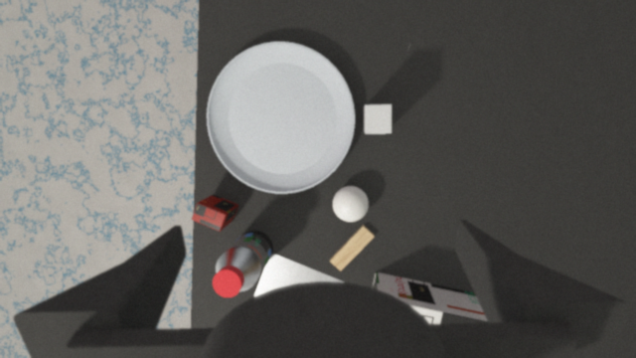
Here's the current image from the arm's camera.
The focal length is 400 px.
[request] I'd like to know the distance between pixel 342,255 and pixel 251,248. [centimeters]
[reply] 11.8
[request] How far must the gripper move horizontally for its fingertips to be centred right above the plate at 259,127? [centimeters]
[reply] 9.1
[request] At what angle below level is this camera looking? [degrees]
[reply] 80
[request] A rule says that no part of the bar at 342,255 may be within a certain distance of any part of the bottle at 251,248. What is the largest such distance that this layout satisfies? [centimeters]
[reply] 7.5
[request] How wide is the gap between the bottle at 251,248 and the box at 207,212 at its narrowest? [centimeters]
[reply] 2.1
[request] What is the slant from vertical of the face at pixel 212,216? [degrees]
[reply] 89
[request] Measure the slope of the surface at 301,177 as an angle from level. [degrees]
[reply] 28
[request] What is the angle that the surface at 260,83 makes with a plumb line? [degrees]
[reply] 90
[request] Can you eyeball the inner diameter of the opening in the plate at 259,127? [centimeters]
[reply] 17.5
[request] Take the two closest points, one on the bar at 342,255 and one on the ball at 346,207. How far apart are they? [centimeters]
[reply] 1.6
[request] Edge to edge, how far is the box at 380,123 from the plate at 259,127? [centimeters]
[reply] 1.2
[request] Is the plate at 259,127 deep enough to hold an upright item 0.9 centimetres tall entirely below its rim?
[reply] yes
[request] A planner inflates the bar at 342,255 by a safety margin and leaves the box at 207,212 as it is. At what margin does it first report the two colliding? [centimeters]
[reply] 13.6
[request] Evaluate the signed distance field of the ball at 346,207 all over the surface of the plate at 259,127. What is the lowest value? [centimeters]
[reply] 2.2
